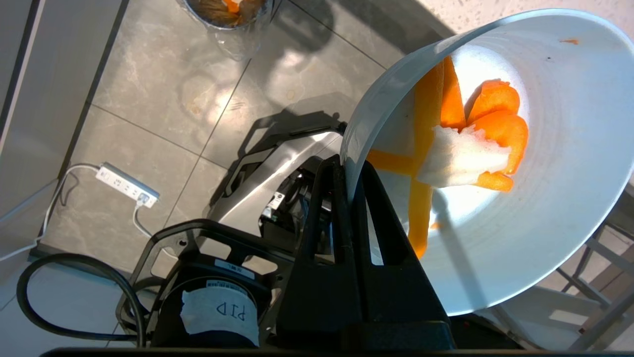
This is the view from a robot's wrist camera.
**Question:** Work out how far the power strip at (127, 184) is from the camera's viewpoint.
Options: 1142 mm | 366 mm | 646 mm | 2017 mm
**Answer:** 1142 mm

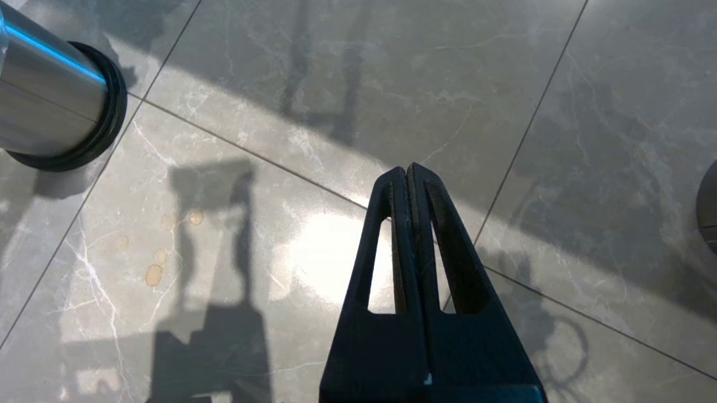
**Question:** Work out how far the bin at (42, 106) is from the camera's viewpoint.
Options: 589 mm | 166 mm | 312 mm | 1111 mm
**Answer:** 589 mm

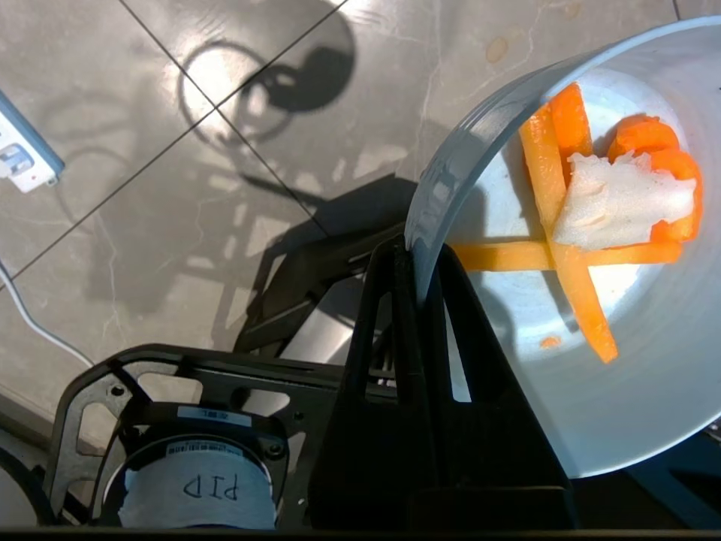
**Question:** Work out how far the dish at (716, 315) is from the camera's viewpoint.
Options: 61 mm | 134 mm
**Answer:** 134 mm

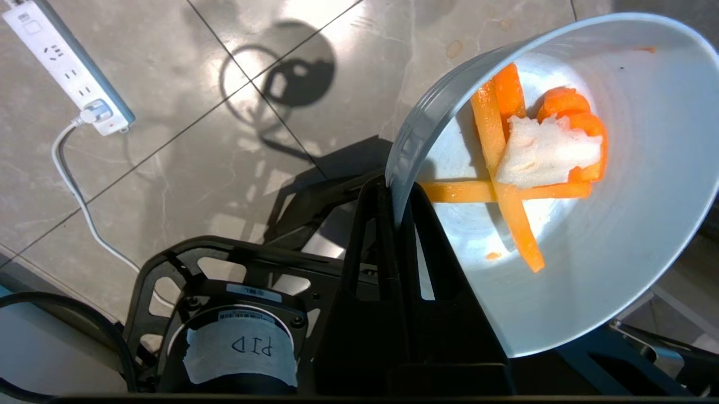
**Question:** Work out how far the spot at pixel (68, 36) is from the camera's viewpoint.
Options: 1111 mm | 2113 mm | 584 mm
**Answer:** 584 mm

